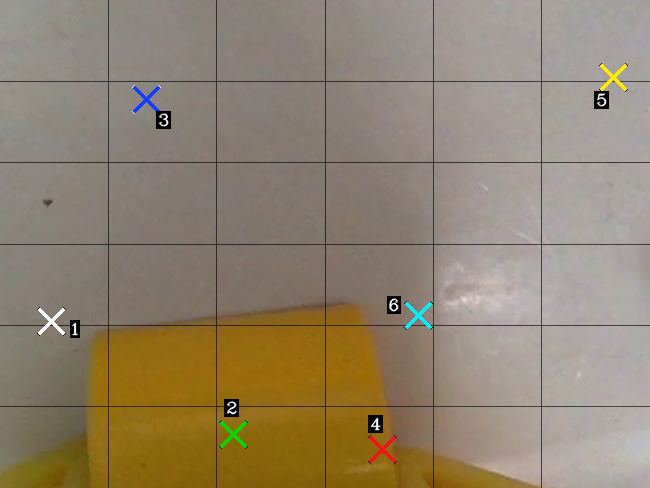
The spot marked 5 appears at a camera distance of 8.5cm.
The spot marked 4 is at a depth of 7.6cm.
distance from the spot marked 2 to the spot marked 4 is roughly 1.5cm
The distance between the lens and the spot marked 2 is 7.4cm.
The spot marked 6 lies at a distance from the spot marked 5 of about 3.6cm.
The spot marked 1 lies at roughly 8.3cm from the camera.
